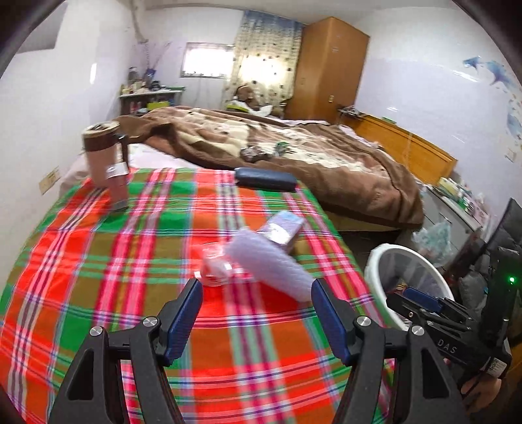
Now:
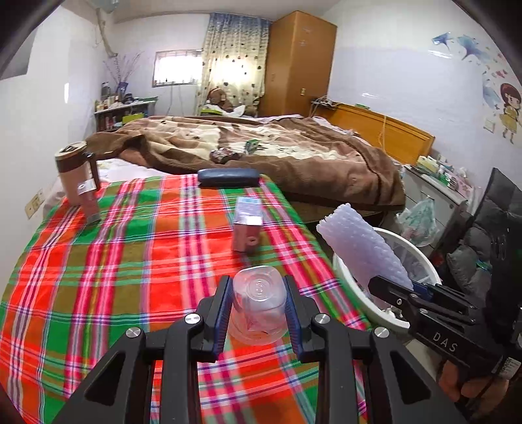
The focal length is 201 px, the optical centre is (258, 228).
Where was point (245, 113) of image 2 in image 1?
[271, 114]
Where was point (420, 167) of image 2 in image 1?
[440, 188]
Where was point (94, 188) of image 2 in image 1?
[125, 172]
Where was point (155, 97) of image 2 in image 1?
[182, 87]
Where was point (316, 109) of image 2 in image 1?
[343, 118]
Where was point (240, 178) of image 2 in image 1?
[277, 181]
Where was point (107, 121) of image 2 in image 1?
[132, 105]
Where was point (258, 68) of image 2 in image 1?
[288, 69]
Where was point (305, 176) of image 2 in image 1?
[333, 186]
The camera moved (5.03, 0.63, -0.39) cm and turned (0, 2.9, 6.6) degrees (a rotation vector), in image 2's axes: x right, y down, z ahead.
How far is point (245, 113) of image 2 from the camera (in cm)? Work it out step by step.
Match in image 1: (271, 114)
Lens distortion: too large to triangulate
Estimated depth ≈ 237.3 cm
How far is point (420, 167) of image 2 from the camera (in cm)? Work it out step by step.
Match in image 1: (440, 188)
Lens distortion: too large to triangulate
Estimated depth ≈ 85.7 cm
